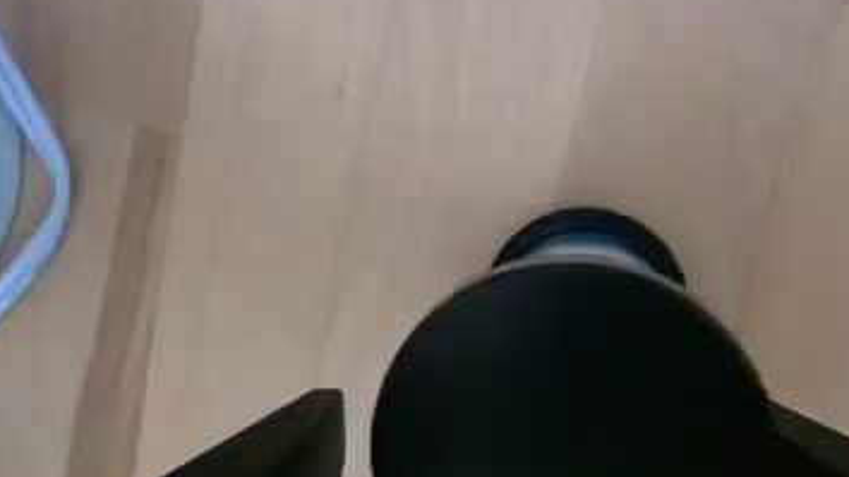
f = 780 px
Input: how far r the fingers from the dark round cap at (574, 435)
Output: The fingertips are 0.8 inches from the dark round cap at (574, 435).
